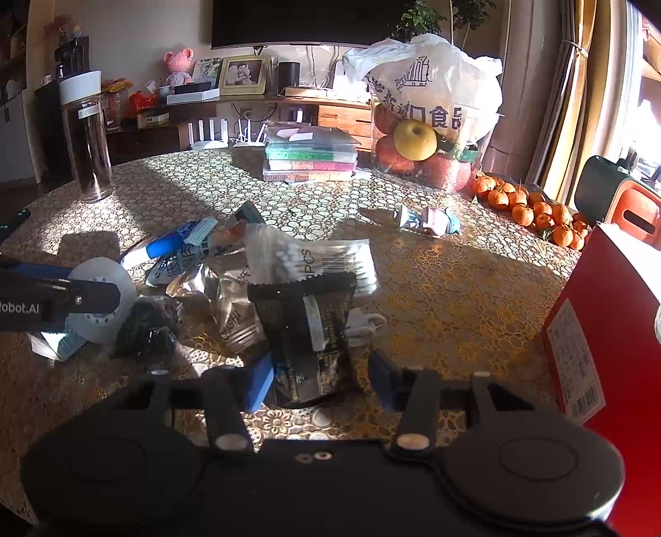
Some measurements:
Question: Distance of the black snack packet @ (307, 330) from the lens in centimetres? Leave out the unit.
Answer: 14.9

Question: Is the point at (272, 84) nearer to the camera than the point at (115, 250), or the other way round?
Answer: point at (115, 250)

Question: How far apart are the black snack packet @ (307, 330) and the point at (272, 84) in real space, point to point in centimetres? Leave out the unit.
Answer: 192.8

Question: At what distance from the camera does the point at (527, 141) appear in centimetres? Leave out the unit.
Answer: 117.4

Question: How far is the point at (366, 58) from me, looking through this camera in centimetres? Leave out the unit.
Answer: 30.9

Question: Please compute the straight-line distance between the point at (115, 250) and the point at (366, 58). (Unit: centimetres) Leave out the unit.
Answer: 37.4

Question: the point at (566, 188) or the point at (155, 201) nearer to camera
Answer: point at (155, 201)

